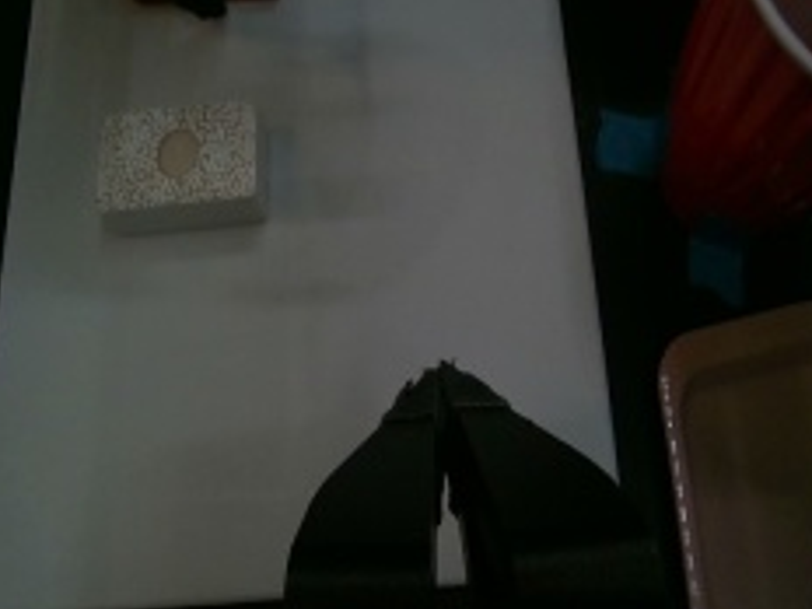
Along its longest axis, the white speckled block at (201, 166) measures 6.8 cm.
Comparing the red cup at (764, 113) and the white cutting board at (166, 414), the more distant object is the white cutting board.
